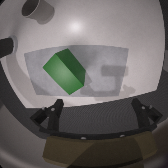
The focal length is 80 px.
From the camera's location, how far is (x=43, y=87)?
0.313m

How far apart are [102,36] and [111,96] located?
0.242m

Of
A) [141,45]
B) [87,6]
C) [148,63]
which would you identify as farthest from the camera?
[148,63]

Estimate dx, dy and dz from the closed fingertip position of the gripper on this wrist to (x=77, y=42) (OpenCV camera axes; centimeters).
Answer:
(-4.4, -15.3, 11.2)

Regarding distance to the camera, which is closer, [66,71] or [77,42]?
[66,71]

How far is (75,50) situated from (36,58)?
0.155m

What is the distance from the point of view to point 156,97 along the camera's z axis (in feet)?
4.910

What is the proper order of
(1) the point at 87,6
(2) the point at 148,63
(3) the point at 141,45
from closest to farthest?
(1) the point at 87,6 → (3) the point at 141,45 → (2) the point at 148,63

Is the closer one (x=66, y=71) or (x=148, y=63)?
(x=66, y=71)

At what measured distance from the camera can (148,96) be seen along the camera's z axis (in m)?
1.483

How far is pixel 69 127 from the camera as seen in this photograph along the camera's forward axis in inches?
93.78

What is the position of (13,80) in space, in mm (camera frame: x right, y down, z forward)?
(-400, -16, 308)

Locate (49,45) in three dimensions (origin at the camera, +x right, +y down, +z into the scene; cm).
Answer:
(-12.0, -13.0, 21.9)

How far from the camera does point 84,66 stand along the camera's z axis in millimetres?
254

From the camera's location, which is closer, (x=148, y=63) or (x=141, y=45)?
(x=141, y=45)

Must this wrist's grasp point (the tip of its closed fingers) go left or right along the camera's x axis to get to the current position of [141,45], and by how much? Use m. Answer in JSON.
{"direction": "right", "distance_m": 0.179}

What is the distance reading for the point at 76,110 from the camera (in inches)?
71.36

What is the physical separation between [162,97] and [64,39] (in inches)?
115.21

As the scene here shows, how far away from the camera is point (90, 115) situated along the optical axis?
6.238 feet

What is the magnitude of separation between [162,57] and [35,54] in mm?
525

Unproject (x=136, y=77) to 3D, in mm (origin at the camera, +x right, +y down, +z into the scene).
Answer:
(212, -28, 260)

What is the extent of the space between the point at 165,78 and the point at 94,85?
2.216m

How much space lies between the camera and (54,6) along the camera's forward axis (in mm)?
144

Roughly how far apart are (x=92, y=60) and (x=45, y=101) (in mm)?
310

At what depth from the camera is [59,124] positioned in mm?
2289

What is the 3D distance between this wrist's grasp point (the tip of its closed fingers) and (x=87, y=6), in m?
0.264
